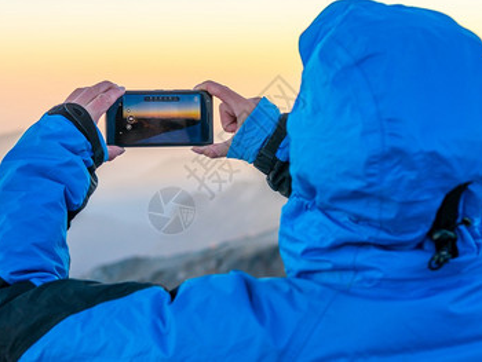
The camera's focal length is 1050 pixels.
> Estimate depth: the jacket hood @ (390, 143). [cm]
125.9 cm
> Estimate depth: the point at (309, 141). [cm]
131.1 cm
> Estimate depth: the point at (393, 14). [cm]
132.4 cm
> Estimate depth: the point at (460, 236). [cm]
133.5 cm
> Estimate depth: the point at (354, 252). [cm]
131.9 cm
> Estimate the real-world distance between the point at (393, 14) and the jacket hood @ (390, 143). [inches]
7.0 in
